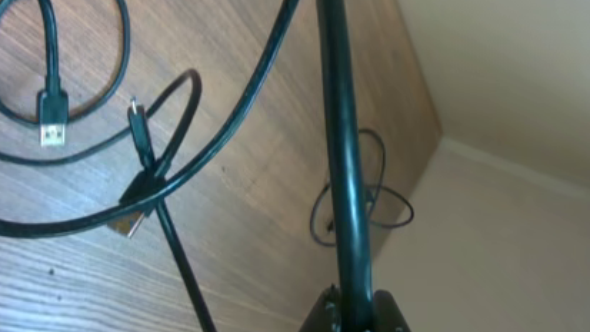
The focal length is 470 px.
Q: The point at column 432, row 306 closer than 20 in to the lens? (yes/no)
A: No
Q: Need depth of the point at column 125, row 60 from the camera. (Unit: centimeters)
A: 43.2 cm
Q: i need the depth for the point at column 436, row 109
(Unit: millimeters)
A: 944 mm
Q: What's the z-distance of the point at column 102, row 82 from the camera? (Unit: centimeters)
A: 42.6 cm
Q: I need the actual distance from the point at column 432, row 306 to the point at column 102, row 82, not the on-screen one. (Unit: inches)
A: 29.1 in
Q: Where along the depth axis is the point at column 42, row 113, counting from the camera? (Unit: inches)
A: 15.7 in
